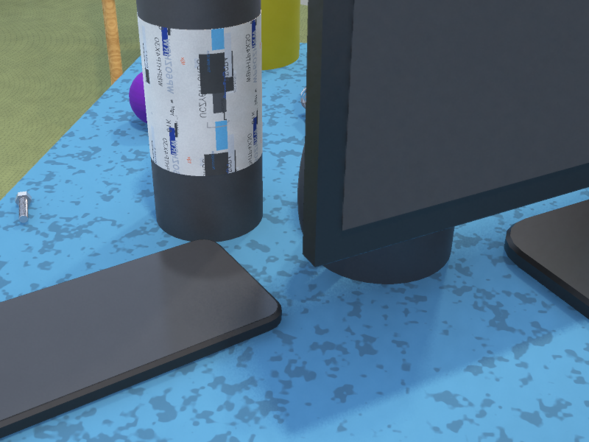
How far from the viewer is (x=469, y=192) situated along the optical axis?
0.255m

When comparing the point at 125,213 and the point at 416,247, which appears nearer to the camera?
the point at 416,247

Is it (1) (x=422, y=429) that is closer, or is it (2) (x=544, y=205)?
(1) (x=422, y=429)

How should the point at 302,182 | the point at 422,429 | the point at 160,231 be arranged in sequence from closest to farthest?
the point at 422,429
the point at 302,182
the point at 160,231

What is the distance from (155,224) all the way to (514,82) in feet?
0.786

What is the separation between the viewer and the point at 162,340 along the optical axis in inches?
13.01

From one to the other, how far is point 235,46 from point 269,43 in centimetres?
26.9

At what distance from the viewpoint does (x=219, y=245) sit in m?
0.395

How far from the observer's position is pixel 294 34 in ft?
2.095

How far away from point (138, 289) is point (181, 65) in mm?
106

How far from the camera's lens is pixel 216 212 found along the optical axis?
1.322 feet

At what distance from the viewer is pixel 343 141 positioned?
0.221m

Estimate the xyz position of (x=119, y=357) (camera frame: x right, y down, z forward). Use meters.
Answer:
(-0.072, 0.057, 0.321)

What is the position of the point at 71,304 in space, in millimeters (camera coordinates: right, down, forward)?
(-101, 38, 351)

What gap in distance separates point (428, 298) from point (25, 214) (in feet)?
0.726

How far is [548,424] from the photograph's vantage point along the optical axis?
0.303 meters

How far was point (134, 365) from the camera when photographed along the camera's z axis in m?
0.317

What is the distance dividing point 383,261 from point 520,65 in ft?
0.504

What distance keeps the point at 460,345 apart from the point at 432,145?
0.135m

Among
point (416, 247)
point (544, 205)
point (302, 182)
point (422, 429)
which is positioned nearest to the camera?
point (422, 429)

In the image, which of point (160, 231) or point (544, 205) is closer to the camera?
point (160, 231)

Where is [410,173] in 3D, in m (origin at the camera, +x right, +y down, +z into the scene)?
(0.036, -0.015, 0.238)

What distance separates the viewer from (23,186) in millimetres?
461
